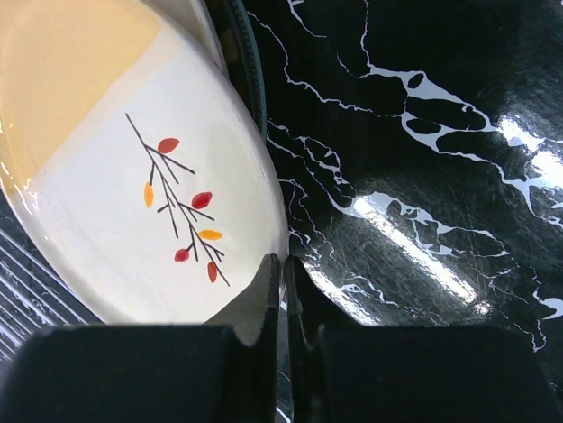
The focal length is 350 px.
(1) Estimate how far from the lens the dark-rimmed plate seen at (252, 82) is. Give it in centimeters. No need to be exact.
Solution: 15 centimeters
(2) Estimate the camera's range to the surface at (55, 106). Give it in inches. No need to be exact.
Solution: 7 inches
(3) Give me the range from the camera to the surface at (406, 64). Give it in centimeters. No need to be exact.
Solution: 15 centimeters
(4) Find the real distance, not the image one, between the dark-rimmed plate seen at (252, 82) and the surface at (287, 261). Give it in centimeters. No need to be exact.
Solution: 8 centimeters
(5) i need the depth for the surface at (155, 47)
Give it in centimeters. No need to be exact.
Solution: 14 centimeters
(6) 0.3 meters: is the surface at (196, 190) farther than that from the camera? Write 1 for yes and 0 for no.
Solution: 0
